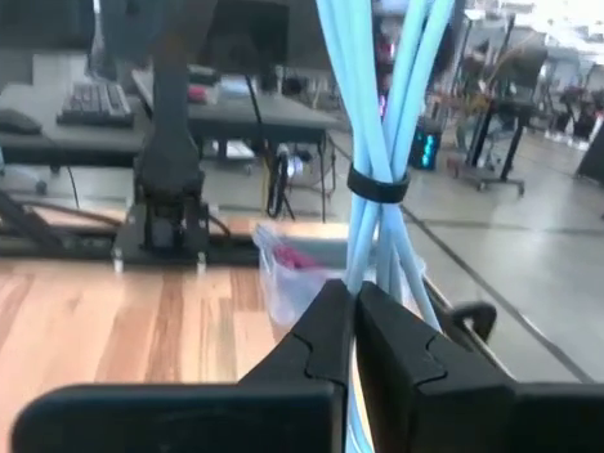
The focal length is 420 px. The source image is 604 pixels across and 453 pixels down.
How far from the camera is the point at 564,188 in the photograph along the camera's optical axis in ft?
16.769

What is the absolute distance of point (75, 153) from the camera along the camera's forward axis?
820 millimetres

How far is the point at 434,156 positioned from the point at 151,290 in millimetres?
4785

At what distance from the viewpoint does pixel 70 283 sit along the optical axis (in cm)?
51.2

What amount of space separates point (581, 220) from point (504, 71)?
1675 millimetres

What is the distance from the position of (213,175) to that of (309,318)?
3.424 meters

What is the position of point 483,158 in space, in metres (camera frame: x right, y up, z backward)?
(2.157, 0.801, -4.914)

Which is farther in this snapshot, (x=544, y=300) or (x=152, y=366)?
(x=544, y=300)

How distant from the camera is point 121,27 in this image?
0.467ft

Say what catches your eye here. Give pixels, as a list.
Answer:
- black band [377, 187]

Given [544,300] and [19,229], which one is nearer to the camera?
[19,229]

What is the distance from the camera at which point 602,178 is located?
16.691ft

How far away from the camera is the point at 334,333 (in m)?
0.074

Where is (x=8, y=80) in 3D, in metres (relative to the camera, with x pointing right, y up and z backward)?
(-1.600, 0.797, -2.300)

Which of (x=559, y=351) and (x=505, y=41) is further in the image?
(x=505, y=41)

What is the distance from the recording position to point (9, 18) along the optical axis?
0.146 meters

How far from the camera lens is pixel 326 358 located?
0.065 metres

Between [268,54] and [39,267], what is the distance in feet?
1.661
